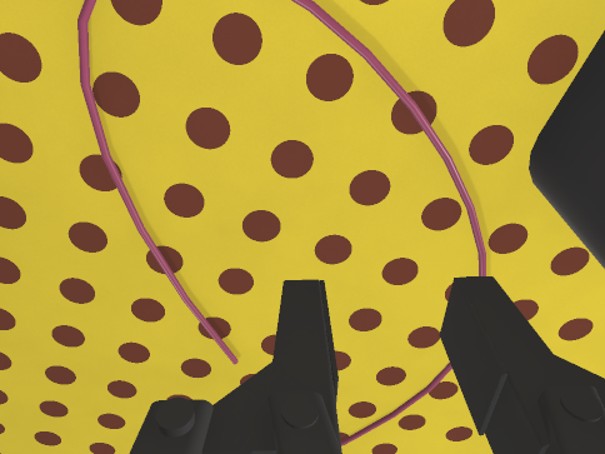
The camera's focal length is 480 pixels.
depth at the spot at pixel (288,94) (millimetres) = 171
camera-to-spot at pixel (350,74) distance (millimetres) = 167
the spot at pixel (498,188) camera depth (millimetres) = 196
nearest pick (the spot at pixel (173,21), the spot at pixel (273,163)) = spot at pixel (173,21)
